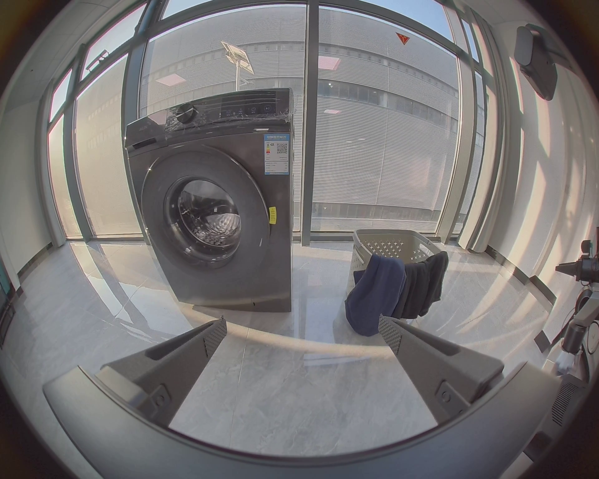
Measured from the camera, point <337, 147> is 42.9 in away.
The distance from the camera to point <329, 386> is 17.0 in.
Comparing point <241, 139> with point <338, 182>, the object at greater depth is point <338, 182>.
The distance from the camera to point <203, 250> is 22.3 in.
